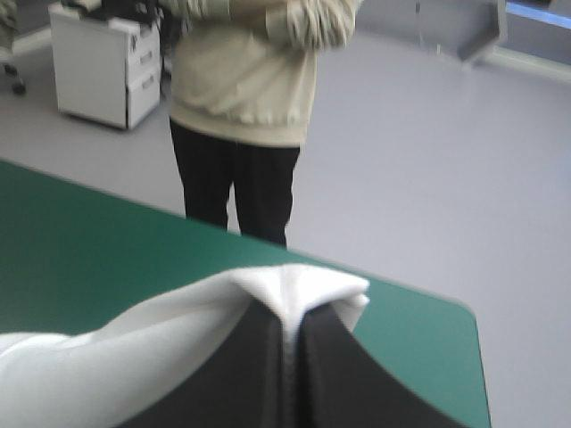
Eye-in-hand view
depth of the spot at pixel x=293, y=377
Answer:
0.09 m
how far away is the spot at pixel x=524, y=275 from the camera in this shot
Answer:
2.11 m
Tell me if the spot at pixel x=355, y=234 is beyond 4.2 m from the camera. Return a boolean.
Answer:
false
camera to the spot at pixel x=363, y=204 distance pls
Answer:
2.33 m
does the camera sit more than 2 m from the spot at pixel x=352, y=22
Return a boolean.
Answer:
false
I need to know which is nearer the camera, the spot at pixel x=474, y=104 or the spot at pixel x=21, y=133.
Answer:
the spot at pixel x=21, y=133
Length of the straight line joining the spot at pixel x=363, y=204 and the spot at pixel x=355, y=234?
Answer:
0.26 m
